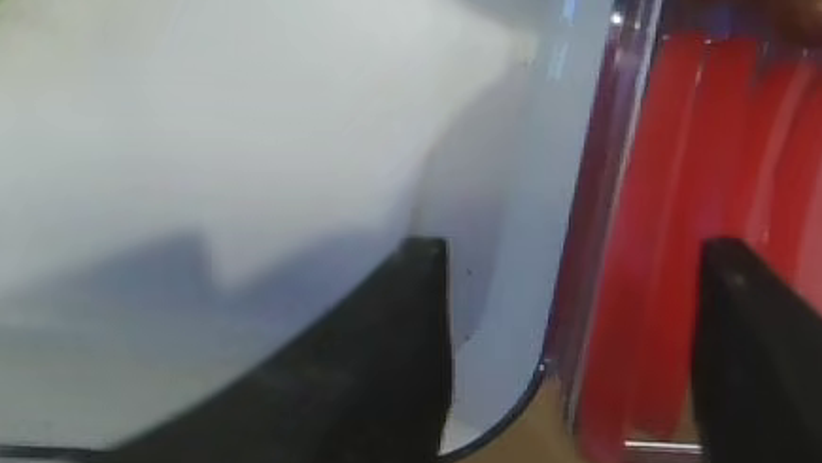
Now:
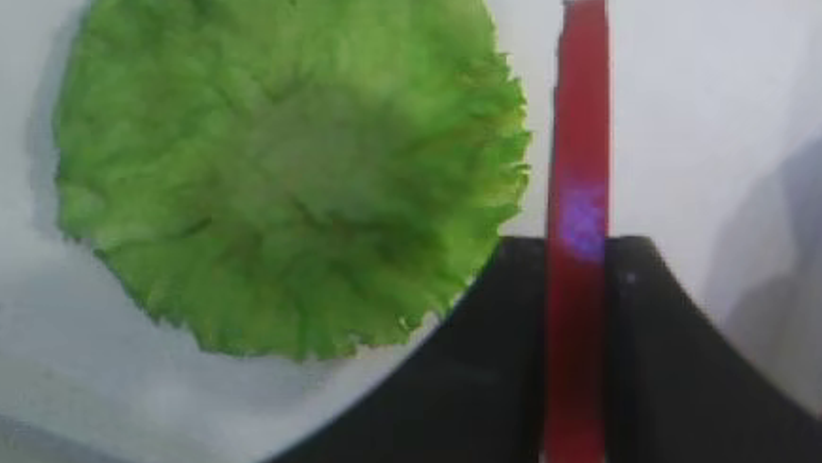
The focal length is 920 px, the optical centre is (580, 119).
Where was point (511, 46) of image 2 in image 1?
out of view
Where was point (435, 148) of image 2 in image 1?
out of view
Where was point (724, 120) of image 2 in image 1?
out of view
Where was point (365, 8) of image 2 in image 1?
out of view
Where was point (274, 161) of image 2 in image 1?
out of view
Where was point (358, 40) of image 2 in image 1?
out of view
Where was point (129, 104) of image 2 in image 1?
out of view
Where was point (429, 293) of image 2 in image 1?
out of view
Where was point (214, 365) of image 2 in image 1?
out of view
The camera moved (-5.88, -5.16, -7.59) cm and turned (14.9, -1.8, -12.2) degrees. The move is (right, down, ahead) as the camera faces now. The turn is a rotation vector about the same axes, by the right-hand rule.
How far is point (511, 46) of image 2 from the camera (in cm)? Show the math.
Match in image 1: out of view, so can't triangulate
Depth ≈ 27.0 cm
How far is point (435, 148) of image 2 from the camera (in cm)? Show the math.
Match in image 1: out of view, so can't triangulate
Depth ≈ 24.4 cm
